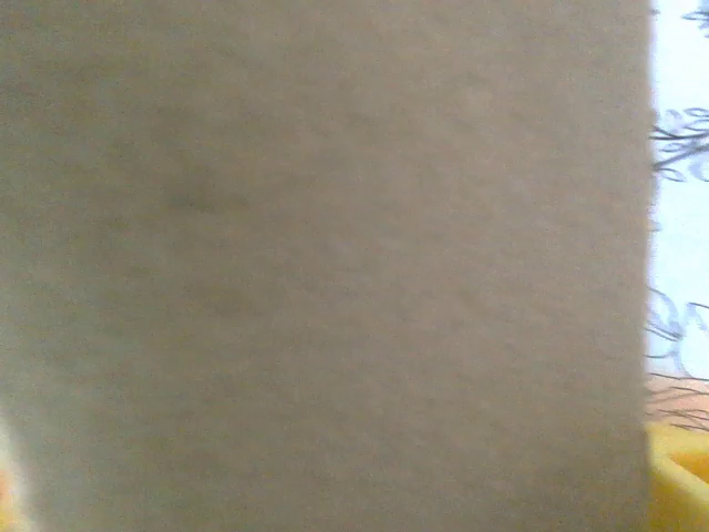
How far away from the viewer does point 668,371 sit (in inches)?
3.62

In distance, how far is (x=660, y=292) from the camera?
0.09 m

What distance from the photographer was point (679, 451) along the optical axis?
7.2cm

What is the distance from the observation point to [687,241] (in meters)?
0.08

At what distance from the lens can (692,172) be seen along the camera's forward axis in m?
0.08

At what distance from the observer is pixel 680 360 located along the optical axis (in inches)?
3.51

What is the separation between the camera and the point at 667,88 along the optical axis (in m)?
0.08

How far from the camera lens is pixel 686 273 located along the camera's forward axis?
0.277 ft

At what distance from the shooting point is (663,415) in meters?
0.10
